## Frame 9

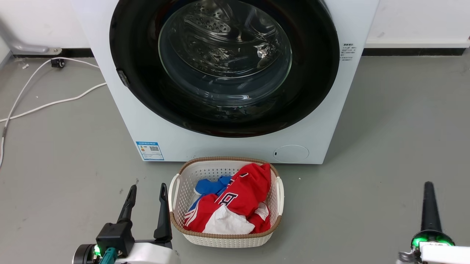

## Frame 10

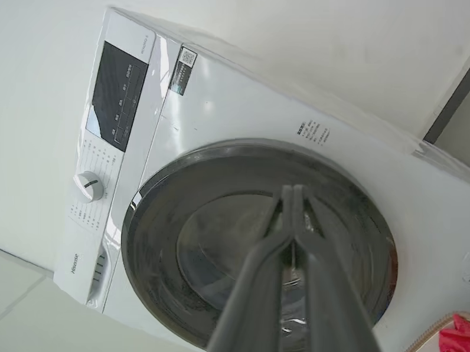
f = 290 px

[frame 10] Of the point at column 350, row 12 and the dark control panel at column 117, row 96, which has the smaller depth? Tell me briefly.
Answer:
Looks like the dark control panel at column 117, row 96.
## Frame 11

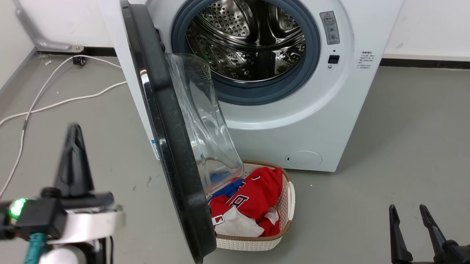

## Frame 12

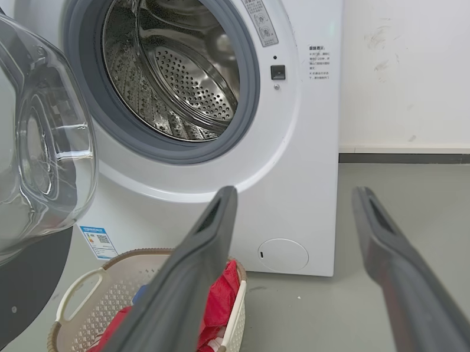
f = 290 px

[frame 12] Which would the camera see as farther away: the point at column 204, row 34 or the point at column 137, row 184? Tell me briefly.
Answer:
It would be the point at column 204, row 34.
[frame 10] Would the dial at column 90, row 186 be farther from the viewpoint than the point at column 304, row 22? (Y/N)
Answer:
N.
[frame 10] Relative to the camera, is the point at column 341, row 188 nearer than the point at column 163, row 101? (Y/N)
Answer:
Y.
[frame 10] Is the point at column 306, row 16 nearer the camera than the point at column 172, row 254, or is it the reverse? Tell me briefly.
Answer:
Going with the point at column 172, row 254.
